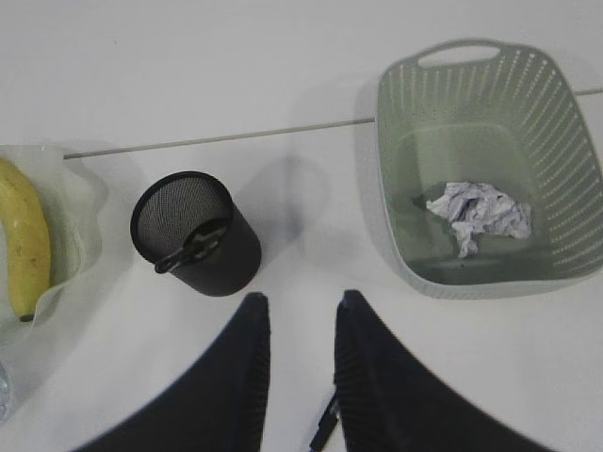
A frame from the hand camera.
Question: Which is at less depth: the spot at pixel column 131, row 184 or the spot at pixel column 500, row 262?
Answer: That would be the spot at pixel column 500, row 262.

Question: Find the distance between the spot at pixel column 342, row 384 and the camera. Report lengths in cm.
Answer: The spot at pixel column 342, row 384 sits about 10.9 cm away.

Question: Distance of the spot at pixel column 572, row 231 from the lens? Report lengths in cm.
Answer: About 37.0 cm from the camera.

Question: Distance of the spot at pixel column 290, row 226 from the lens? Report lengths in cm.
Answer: Maybe 45.2 cm.

